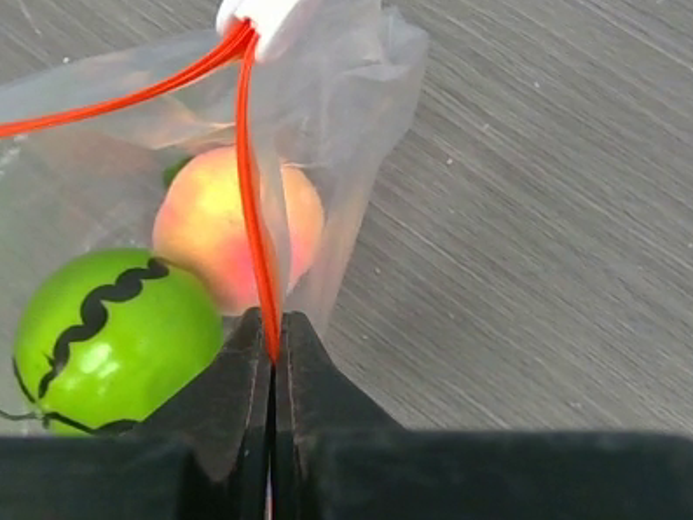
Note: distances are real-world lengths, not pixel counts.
The point at <671, 358> and the point at <493, 253> are 9.8 centimetres apart.
The estimated depth of the point at <493, 253> from the camera is 36.2 centimetres.
The depth at the point at <634, 103> is 37.2 centimetres.
The point at <451, 224> sits 36.6 centimetres from the camera.
The range from the camera to the point at <615, 81> is 37.4 centimetres.
